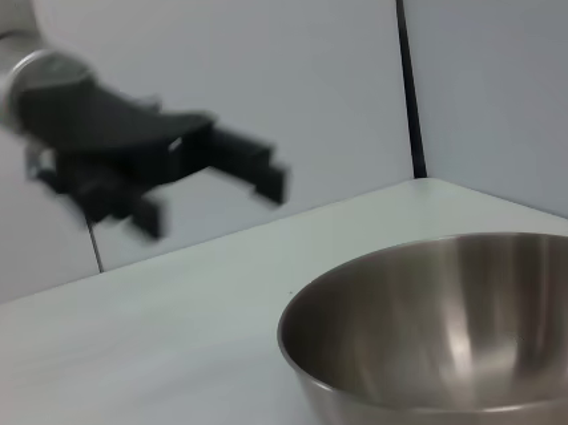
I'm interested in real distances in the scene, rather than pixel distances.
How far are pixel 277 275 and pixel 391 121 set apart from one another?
0.295 metres

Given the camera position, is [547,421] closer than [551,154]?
Yes

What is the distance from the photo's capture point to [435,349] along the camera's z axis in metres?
0.546

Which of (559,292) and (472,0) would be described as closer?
(559,292)

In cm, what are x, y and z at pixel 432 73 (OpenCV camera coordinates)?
(17.2, -16.1, 93.7)

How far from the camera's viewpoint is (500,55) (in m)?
0.819

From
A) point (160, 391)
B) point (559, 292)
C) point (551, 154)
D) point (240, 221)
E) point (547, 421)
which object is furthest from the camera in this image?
point (240, 221)

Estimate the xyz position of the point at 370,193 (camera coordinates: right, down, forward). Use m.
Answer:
(0.106, -0.024, 0.987)

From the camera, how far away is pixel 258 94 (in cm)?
89.7

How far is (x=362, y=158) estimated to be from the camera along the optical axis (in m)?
0.974

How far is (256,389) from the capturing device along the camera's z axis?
583 mm

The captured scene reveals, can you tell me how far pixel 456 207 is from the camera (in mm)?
884

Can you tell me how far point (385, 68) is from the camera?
96.0cm

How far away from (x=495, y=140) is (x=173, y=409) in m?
0.476

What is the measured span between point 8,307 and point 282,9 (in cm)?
42.9

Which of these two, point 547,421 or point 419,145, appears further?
point 419,145

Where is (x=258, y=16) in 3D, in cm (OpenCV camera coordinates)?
(-2.7, -21.3, 87.6)

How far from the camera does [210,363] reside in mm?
633

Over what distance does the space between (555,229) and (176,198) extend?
1.297 feet

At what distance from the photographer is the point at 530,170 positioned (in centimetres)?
83.2

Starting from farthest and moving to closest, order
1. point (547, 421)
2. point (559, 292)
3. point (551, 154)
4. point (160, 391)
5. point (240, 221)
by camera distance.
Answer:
point (240, 221), point (551, 154), point (160, 391), point (559, 292), point (547, 421)

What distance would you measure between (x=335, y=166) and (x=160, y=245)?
23.0 cm

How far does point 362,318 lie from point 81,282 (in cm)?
41.2
